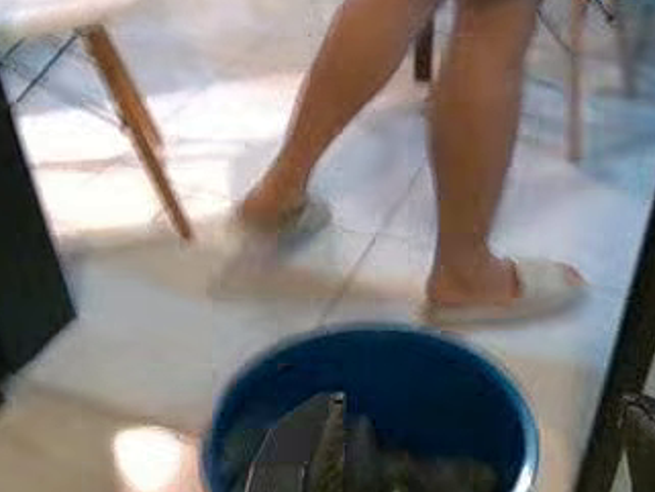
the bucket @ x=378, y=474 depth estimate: 0.81 m
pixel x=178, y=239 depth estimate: 1.37 m
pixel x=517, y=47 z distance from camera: 1.02 m
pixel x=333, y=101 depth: 1.22 m
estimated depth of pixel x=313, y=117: 1.25 m
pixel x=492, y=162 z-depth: 1.09 m
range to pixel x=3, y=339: 1.09 m
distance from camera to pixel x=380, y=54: 1.17 m
